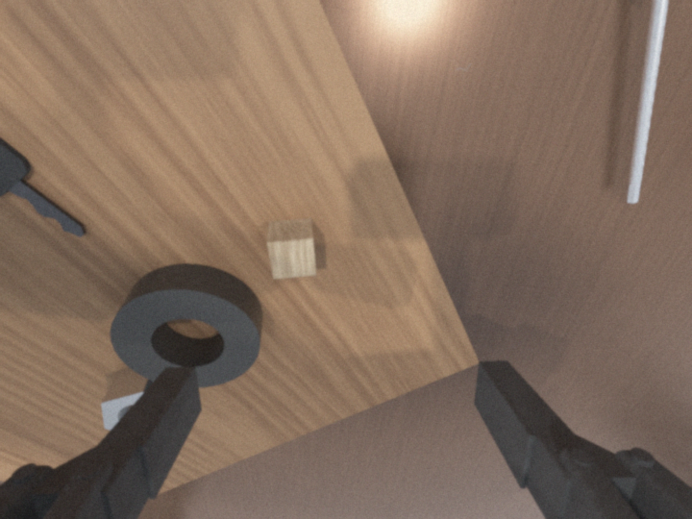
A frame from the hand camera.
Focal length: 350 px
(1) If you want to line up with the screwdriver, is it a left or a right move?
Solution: Right
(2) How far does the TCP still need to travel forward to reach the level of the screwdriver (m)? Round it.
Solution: 0.03 m
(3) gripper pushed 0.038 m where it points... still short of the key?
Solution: No
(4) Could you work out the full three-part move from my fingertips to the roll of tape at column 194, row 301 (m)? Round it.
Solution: Left: 0.06 m, up: 0.02 m and forward: 0.03 m
